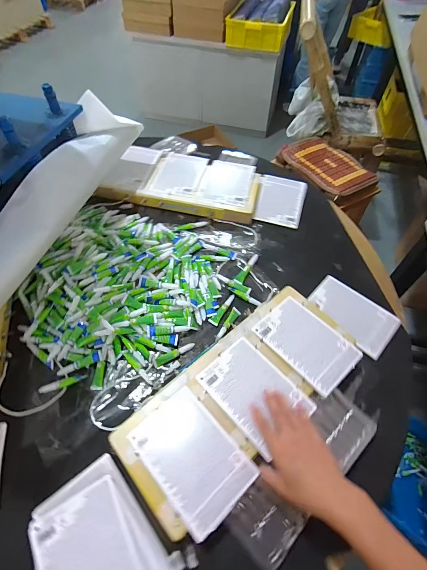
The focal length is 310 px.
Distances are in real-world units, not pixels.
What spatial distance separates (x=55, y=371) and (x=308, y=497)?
44.6cm

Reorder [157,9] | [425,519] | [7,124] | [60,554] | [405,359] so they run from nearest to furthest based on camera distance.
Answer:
1. [60,554]
2. [7,124]
3. [405,359]
4. [425,519]
5. [157,9]

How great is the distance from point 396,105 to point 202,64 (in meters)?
1.34

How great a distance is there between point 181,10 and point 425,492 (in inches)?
110.41

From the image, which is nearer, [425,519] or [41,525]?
[41,525]

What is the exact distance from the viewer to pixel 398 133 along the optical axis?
205.1 cm

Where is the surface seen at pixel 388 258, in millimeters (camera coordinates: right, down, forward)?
(1019, -154, 1790)

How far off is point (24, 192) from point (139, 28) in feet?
7.06

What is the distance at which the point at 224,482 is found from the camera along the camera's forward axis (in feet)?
1.41

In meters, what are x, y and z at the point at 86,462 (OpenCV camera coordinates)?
(-0.194, 0.270, 0.469)

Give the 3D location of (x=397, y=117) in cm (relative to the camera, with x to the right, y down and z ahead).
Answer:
(120.6, -110.2, 201.9)

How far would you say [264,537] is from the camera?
1.421 ft

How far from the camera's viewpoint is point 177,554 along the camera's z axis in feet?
1.37

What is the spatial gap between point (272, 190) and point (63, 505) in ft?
2.57

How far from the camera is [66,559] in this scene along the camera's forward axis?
395 mm

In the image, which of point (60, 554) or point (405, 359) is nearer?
point (60, 554)

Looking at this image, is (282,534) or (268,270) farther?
(268,270)

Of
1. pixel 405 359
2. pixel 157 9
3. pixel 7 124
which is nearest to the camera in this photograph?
pixel 7 124

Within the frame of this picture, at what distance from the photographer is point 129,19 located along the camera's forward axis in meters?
2.04

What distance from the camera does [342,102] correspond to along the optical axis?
1.55 meters

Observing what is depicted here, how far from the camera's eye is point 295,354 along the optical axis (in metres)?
0.54

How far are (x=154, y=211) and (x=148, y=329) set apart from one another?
354 millimetres

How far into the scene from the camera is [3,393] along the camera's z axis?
52.8 centimetres
